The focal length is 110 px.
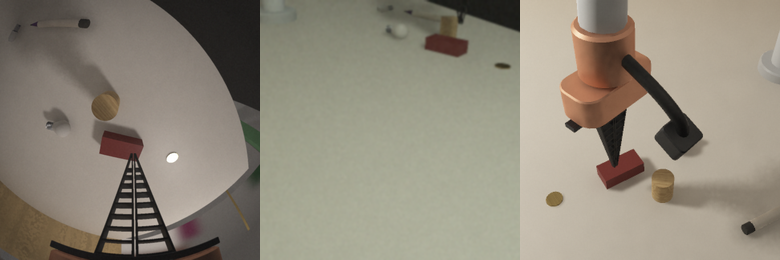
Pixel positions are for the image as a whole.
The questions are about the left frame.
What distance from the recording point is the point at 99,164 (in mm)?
210

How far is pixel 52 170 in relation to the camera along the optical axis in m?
0.220

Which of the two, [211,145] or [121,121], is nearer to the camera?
[121,121]

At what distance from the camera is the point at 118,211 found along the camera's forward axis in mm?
306

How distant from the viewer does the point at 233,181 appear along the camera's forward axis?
0.959 ft

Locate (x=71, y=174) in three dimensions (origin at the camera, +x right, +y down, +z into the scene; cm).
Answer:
(-13.3, 10.2, 22.5)

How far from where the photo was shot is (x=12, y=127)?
0.169 m

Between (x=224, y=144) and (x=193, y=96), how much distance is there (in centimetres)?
15.8

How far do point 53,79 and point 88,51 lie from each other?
2.81 inches

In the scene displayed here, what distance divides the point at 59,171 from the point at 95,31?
285mm

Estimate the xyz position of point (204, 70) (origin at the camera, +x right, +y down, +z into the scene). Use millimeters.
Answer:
(120, -96, 140)

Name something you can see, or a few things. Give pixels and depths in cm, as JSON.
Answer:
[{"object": "block", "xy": [120, 146], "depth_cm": 16.9}, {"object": "cylinder", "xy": [106, 106], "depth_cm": 12.3}, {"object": "coin", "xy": [172, 157], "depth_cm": 20.7}]

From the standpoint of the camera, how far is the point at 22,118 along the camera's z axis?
162 millimetres

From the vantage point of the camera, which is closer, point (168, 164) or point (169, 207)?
point (168, 164)

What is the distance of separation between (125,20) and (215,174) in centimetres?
41.4

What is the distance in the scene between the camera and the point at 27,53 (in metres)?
0.110

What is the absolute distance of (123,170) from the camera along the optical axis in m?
0.219

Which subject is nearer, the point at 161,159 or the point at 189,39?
the point at 189,39
